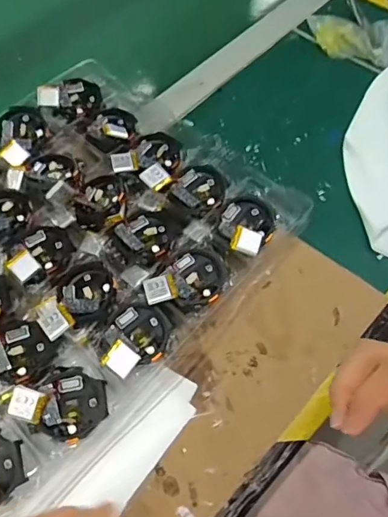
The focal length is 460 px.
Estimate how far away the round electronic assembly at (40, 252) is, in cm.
38.9
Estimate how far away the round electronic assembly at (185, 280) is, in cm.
36.3
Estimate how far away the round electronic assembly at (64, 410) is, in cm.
32.5
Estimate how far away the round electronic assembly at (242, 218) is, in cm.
38.2
